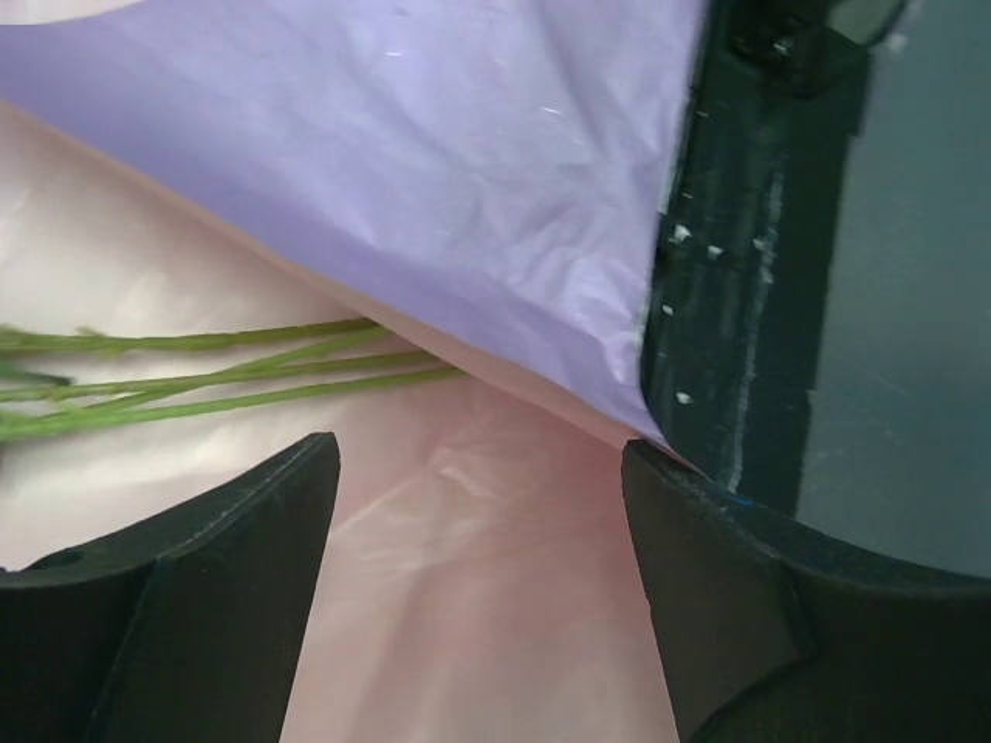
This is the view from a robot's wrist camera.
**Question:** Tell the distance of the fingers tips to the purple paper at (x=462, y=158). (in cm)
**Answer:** approximately 21.1 centimeters

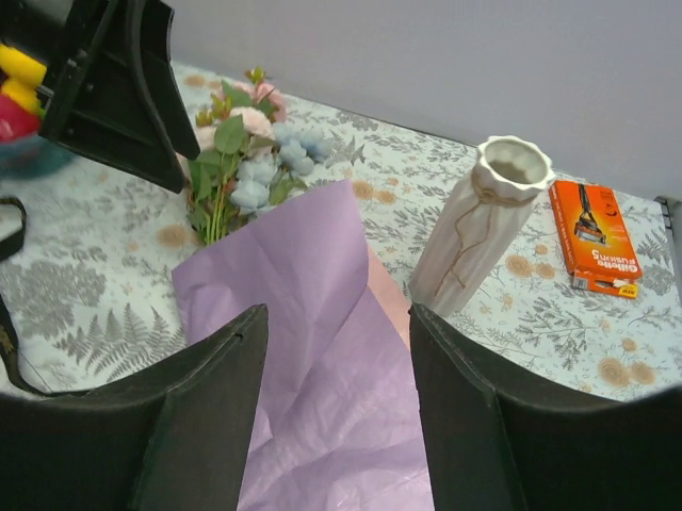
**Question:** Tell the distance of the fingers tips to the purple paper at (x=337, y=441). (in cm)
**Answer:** approximately 34.8 centimeters

